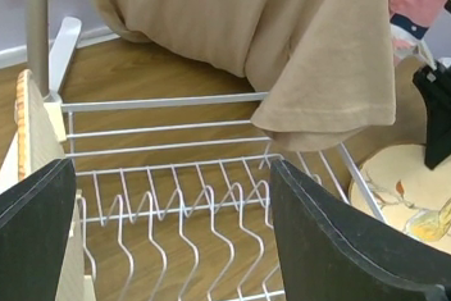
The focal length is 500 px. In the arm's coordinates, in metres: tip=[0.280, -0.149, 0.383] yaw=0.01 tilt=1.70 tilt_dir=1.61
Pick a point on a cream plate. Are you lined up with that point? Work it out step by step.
Cream plate: pixel (41, 135)
Where the gripper would land if lowered vertically: below the image
Error right in the image ≈ -0.078 m
Error up in the image ≈ 0.156 m
Image right, in the arm's axes = (cos(yaw), sin(yaw)) = (cos(0.01), sin(0.01)) = (1.000, 0.010)
Image up, in the arm's axes = (-sin(yaw), cos(yaw)) = (-0.010, 1.000)
Move = error right * image right + error up * image up = -0.078 * (1.000, 0.010) + 0.156 * (-0.010, 1.000) = (-0.080, 0.155) m
New position = tip + move = (0.280, -0.149) + (-0.080, 0.155) = (0.200, 0.006) m
Length of the move = sqrt((-0.080)^2 + 0.155^2) = 0.174 m
Lined up (within 0.02 m)? 0.174 >= 0.02, so no
